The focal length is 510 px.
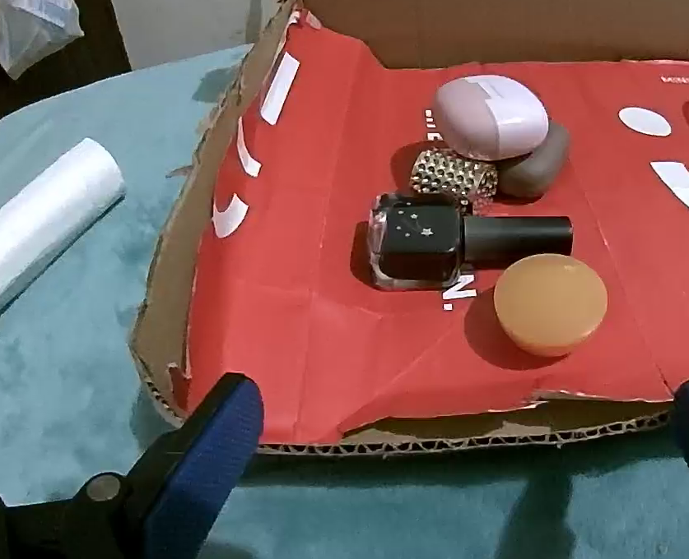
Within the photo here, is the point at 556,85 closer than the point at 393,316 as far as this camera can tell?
No

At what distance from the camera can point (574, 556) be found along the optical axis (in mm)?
118

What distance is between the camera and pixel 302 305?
0.175 metres

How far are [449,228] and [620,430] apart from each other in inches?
3.71

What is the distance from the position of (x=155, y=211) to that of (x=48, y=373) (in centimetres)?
10.3

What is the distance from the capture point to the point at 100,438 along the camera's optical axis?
0.565ft

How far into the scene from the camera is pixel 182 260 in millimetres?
137

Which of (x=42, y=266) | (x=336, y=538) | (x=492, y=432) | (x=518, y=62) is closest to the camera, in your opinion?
(x=492, y=432)

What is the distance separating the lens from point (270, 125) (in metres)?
0.222

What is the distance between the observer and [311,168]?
0.219 m

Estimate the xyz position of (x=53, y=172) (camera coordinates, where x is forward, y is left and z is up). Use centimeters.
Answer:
(24.8, 16.7, 5.4)

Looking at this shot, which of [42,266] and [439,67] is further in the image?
[439,67]

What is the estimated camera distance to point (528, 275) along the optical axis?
0.161m

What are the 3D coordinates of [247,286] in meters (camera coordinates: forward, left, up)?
(0.172, 0.033, -0.003)

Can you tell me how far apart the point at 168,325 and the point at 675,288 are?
173 millimetres

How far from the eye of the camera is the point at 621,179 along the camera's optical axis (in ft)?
0.678

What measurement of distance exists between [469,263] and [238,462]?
12.1cm

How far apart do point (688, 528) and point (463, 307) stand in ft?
0.359

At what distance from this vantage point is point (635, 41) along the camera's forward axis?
0.886 ft

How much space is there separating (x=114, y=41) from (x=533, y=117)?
1509 millimetres

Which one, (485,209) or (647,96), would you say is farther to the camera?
(647,96)

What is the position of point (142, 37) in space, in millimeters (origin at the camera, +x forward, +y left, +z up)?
(1355, 660, 708)

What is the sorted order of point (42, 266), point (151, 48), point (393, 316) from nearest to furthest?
point (393, 316)
point (42, 266)
point (151, 48)
